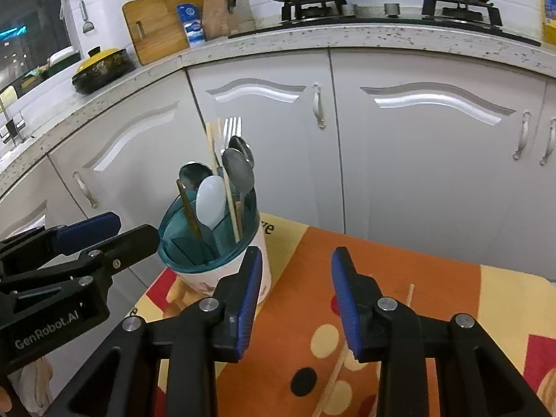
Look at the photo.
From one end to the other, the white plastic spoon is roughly 58 mm.
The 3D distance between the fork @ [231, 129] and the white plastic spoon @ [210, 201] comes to 81 mm.
